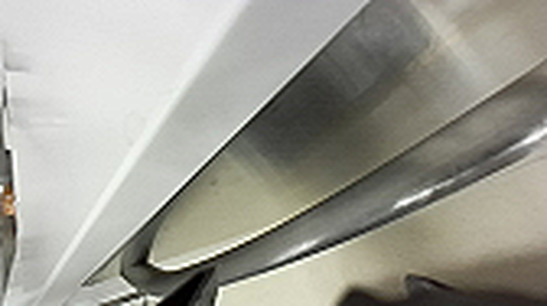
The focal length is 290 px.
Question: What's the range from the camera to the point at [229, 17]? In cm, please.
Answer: Its depth is about 8.3 centimeters.

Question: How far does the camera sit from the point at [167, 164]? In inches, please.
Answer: Depth: 5.4 inches.

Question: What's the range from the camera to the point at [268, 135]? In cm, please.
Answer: The depth is 13.4 centimeters.

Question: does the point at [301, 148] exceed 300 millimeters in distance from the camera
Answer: nope

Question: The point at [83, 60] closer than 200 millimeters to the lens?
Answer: yep

